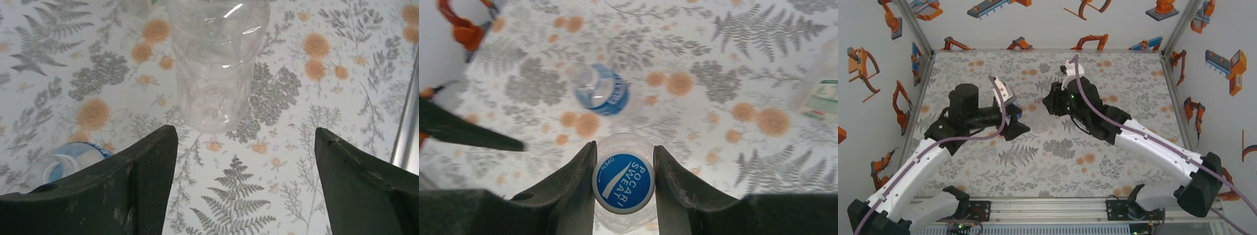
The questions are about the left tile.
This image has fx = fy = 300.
Compared with the jaws, the bottle at pixel <218, 64> is off to the left.
